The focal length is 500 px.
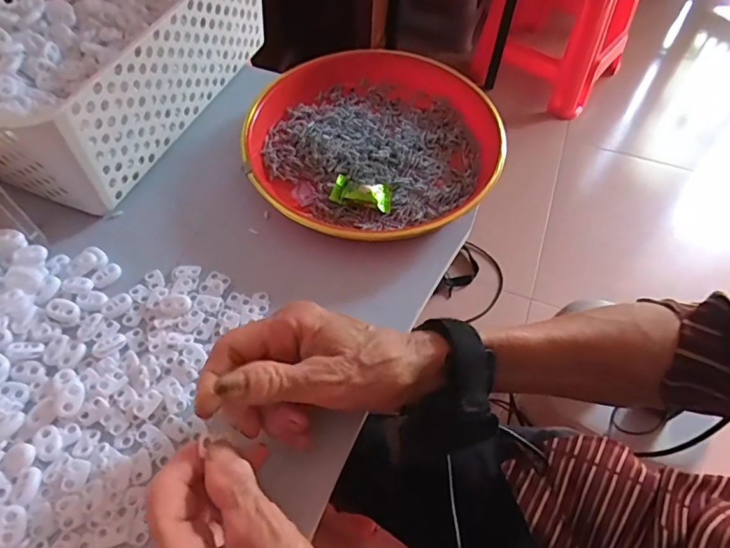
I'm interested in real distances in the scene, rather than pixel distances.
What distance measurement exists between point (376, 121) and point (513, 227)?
1638mm

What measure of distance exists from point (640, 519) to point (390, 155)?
0.367 metres

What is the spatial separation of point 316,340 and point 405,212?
0.169 metres

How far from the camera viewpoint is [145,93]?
39.6cm

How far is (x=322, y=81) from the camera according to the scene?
0.500 meters

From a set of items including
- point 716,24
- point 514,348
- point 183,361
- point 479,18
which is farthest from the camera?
point 716,24

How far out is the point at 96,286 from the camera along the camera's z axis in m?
0.379

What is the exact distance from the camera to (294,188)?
43.5 centimetres

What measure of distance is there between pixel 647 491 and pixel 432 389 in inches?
10.12

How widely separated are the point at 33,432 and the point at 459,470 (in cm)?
34.6

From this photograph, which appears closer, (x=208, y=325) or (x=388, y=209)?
(x=208, y=325)

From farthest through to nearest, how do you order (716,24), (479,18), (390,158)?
(716,24) → (479,18) → (390,158)

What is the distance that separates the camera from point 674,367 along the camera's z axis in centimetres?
32.0

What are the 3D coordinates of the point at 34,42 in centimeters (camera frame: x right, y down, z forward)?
(-27.8, -19.4, 42.4)

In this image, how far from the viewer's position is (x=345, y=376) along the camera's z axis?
274 millimetres

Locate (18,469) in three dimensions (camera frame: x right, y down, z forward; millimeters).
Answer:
(-209, 118, 304)

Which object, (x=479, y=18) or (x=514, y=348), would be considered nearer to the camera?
(x=514, y=348)

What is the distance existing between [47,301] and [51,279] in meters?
0.017

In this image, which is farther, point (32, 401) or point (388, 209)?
point (388, 209)

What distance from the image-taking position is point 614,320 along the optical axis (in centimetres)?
33.2

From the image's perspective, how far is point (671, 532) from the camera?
0.392 metres

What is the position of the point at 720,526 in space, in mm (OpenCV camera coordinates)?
(270, 191, 383)

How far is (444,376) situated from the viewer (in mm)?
301
